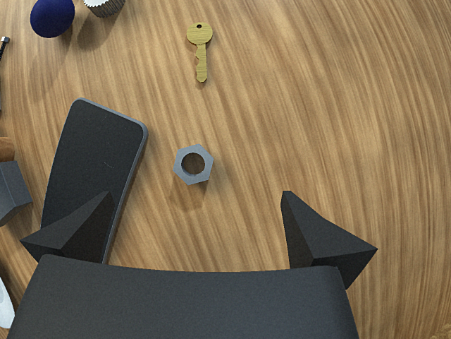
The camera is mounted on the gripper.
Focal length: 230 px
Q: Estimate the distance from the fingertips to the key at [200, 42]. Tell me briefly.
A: Something like 11.7 centimeters.
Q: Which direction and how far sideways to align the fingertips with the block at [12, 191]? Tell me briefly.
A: Close to 17.0 centimeters left.
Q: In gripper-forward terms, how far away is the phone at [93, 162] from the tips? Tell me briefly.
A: Roughly 3.6 centimeters ahead of the tips.
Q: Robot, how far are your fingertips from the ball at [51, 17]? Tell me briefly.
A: Something like 18.3 centimeters.
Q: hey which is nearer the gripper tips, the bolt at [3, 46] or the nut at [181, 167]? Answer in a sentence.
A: The nut, it's closer.
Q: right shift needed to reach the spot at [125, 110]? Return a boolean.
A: False
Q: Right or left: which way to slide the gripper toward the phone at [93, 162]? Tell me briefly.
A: Left, that's it.
